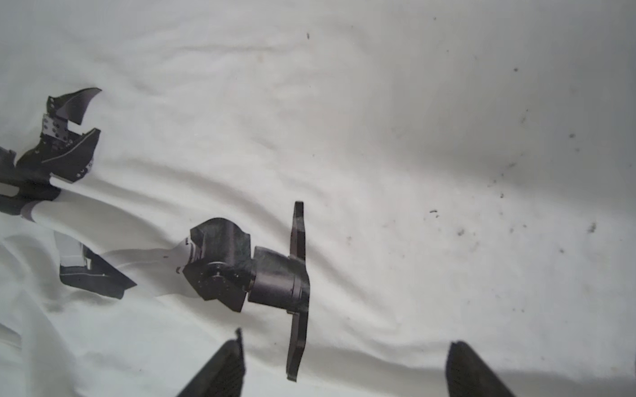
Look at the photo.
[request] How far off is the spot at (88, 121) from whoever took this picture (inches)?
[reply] about 10.5 in
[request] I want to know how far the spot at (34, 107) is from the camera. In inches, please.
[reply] about 11.2 in
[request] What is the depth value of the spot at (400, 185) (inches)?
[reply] about 7.8 in
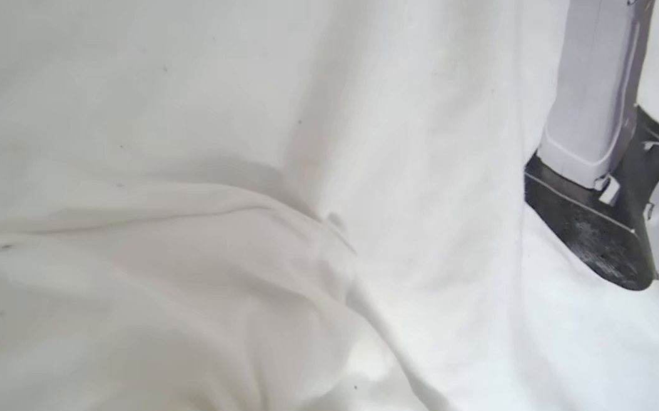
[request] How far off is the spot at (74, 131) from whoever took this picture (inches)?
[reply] about 4.7 in
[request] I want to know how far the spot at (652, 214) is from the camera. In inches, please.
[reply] about 7.7 in
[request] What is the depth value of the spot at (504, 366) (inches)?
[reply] about 6.9 in
